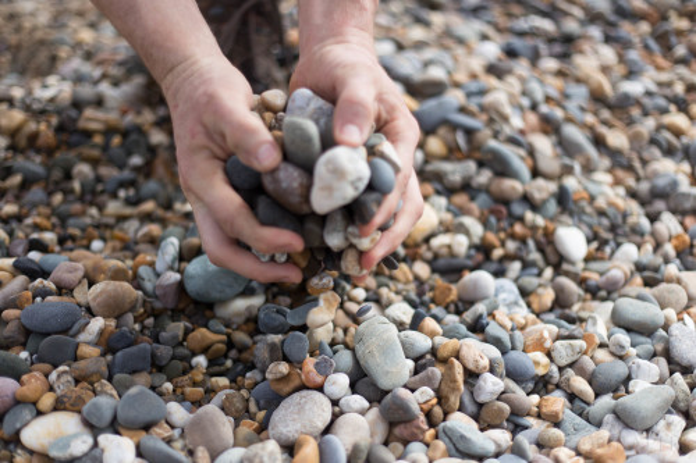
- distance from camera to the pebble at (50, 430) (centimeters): 62
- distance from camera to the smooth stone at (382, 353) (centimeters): 67
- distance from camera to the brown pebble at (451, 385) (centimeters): 67
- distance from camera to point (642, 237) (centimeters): 86
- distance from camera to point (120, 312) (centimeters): 72
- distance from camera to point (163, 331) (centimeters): 73
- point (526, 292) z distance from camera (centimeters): 80
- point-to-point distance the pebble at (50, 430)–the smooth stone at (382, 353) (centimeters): 24
